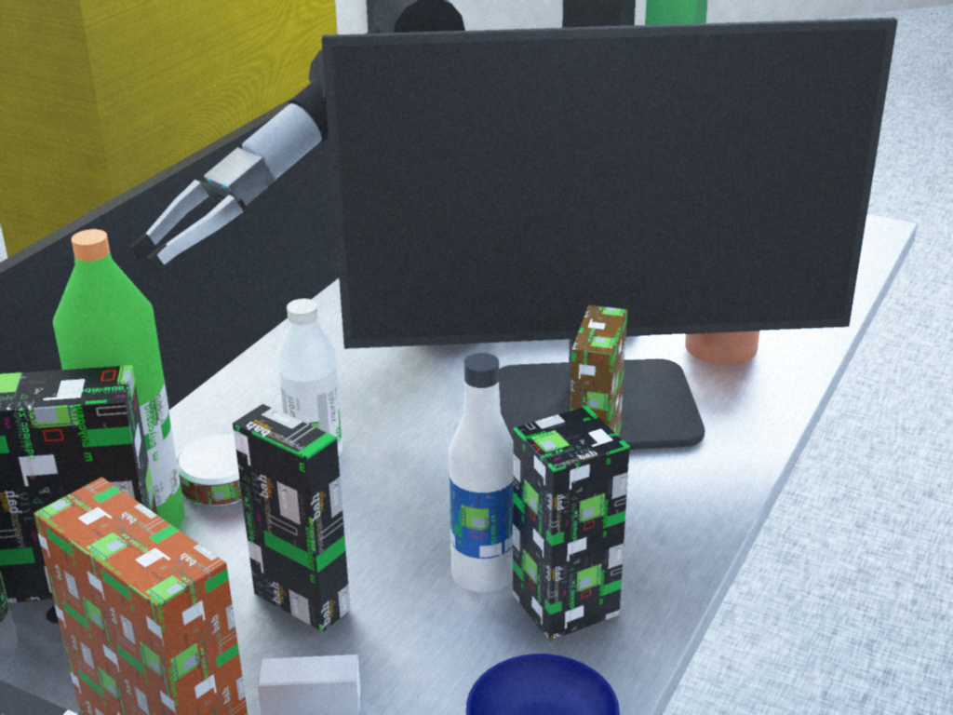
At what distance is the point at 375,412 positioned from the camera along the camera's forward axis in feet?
4.853

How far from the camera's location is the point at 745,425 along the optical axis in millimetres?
1450

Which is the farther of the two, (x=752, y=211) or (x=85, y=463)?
(x=752, y=211)

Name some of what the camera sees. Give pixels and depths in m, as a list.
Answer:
- box (293,515): 1.128 m

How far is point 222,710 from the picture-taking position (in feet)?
3.276

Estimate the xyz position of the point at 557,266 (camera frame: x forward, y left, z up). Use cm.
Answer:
(138.3, -8.4, 9.4)

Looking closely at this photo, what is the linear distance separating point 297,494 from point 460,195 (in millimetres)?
379

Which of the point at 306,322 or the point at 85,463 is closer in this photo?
the point at 85,463

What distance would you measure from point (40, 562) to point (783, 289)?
0.795 m

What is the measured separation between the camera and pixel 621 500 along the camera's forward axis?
1125mm

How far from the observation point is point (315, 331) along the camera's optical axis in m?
1.334

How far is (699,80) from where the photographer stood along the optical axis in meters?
1.287

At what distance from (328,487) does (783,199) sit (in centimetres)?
57.0

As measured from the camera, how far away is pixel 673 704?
1.933 meters

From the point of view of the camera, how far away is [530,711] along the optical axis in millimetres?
1093

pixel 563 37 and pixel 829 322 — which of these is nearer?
pixel 563 37

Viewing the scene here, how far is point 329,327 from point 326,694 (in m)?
0.645

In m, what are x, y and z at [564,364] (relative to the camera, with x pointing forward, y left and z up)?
(1.544, -0.102, -0.008)
